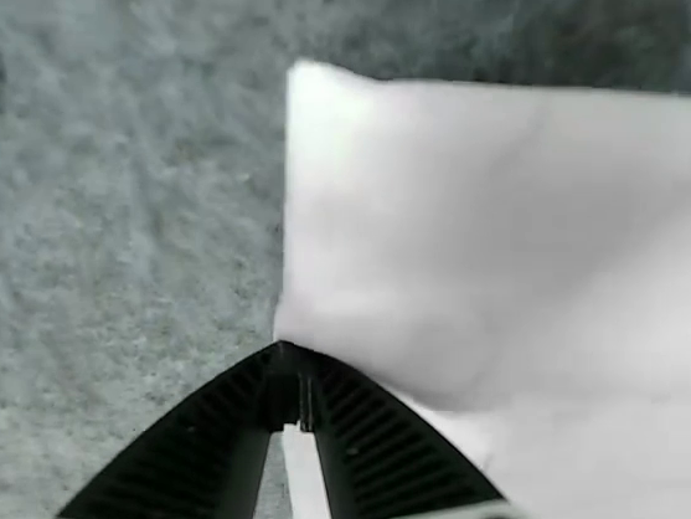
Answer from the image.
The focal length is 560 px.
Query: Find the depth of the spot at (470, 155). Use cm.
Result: 9.6
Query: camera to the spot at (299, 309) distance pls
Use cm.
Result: 11.8
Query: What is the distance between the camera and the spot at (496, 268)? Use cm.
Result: 11.0
